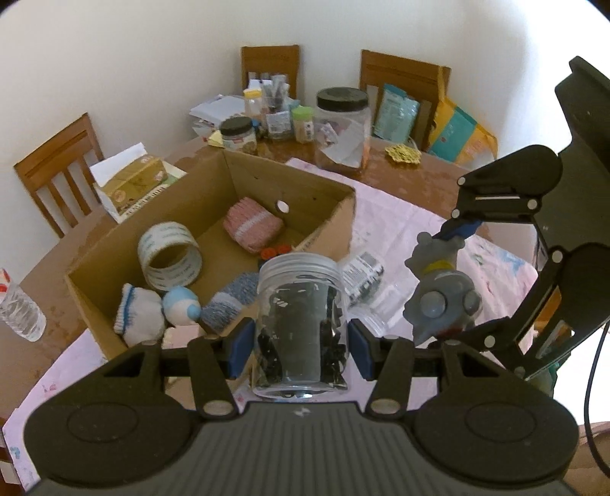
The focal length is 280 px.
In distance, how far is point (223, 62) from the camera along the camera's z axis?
1233 millimetres

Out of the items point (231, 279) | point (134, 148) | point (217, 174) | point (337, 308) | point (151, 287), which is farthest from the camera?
point (134, 148)

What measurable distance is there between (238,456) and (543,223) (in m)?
0.185

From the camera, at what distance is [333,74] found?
43.58 inches

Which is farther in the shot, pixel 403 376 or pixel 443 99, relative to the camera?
pixel 443 99

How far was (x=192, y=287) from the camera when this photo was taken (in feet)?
1.181

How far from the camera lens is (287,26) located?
3.377ft

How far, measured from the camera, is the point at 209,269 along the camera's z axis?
37.9 centimetres

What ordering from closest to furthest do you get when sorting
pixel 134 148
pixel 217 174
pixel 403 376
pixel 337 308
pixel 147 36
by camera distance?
pixel 403 376 < pixel 337 308 < pixel 217 174 < pixel 134 148 < pixel 147 36

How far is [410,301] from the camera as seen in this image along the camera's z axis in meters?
0.175

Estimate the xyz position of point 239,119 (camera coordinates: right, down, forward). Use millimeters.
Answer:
(-131, -293, 547)

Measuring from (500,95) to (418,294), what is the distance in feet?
3.499

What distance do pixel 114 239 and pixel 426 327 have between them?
0.346 metres

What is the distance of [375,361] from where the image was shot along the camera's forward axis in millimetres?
101

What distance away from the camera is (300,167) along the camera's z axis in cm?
53.1

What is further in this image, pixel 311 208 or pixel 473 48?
pixel 473 48

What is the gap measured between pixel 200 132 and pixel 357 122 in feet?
3.480

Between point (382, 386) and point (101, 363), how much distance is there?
372mm

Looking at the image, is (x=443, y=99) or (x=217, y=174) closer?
(x=217, y=174)

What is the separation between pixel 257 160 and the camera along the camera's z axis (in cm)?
36.4

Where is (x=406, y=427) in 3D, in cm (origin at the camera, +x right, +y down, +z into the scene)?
(2.2, 3.6, 4.9)

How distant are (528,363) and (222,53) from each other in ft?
5.482

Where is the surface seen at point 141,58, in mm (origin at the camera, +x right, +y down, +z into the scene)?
(-709, -878, 881)
